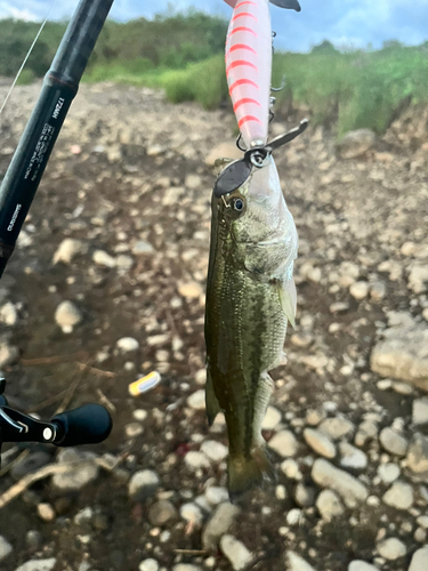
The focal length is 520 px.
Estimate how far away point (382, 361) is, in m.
0.823
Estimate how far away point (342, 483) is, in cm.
68.5
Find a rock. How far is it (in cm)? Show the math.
Location: (339, 482)
Endpoints: (314, 465), (364, 499)
Span in pixels = √((364 - 314)² + (499 - 465)²) = 60 px
Actual span ≈ 8.0 cm
Depth = focal length × actual span / span in pixels = 520 × 8.0 / 60 = 69.3 cm
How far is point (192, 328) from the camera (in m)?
0.951
